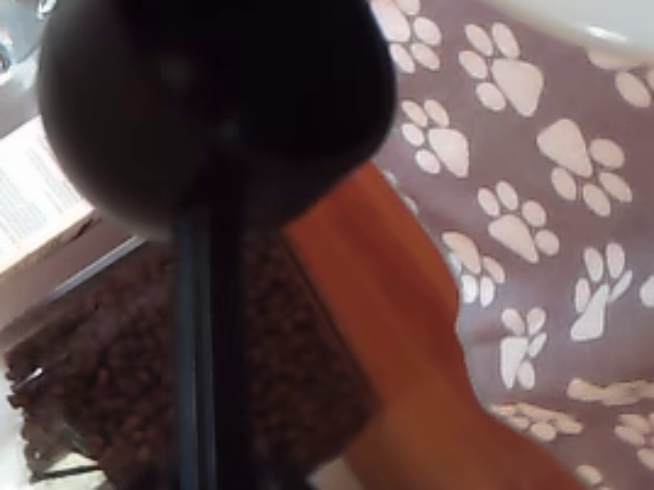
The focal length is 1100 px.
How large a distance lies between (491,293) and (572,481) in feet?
0.33

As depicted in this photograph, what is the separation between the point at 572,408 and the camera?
390mm

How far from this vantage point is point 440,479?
571 millimetres

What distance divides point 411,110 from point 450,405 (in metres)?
0.17

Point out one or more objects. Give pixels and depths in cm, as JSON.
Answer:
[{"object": "small black plastic measuring spoon", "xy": [215, 88], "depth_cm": 16.2}]

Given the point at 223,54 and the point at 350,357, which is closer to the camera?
the point at 223,54

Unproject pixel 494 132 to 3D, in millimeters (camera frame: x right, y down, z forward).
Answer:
(52, -35, 356)

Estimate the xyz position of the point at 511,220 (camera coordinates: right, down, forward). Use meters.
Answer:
(0.060, -0.008, 0.377)

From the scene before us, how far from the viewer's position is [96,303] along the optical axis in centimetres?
51.5

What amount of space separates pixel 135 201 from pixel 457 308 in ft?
1.04

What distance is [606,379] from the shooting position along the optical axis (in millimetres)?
348

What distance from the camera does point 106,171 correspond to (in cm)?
14.4

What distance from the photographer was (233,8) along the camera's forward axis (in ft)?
0.53

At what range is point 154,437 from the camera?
1.686 feet

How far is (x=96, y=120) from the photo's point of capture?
0.14m

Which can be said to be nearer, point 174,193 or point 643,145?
point 174,193

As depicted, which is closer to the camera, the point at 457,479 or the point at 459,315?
the point at 459,315

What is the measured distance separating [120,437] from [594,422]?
217 millimetres
